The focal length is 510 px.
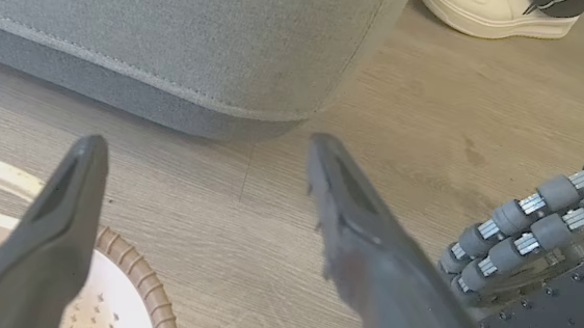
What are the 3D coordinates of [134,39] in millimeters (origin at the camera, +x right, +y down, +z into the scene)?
(-105, -82, 325)

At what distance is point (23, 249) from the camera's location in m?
0.075

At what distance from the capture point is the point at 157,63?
34.0 cm

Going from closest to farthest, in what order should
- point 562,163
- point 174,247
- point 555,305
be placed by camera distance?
point 555,305 < point 174,247 < point 562,163

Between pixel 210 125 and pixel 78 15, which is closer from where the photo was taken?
pixel 78 15

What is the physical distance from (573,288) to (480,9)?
52.2 centimetres

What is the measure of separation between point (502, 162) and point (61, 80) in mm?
507

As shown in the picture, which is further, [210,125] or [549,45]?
[549,45]

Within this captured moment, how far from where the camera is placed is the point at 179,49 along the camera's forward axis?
32.5 cm

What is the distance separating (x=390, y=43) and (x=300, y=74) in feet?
1.342

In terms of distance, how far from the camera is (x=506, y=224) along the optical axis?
0.379 m

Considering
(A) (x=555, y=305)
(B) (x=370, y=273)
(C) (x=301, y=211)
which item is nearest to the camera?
(B) (x=370, y=273)

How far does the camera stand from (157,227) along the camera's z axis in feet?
1.404

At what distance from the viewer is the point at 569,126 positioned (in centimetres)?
74.5

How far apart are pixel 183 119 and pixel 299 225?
15.2 cm

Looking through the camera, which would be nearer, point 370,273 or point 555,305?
point 370,273

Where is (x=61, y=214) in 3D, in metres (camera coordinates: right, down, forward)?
(-0.037, 0.008, 0.081)

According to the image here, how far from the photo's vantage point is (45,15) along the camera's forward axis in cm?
32.0

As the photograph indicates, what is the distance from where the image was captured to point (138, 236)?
1.370 ft

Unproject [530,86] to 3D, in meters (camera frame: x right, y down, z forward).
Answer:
(0.340, -0.113, 0.772)

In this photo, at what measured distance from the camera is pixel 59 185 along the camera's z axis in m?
0.085

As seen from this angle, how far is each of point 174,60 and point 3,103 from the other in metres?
0.210

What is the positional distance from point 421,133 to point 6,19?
0.465m
